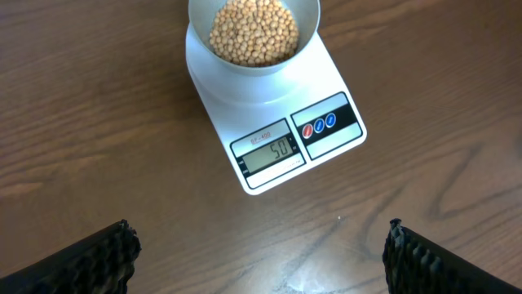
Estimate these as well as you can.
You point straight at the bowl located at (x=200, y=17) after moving 5.9 cm to the left and 7.3 cm up.
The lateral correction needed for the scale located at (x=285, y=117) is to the right.
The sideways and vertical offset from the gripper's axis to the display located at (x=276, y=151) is 1.4 cm to the right and 5.7 cm down.
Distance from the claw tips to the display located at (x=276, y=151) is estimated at 19.3 cm.
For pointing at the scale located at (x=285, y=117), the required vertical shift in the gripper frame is down.
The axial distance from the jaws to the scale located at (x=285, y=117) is 20.3 cm.
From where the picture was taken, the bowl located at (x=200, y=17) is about 24.8 cm away.
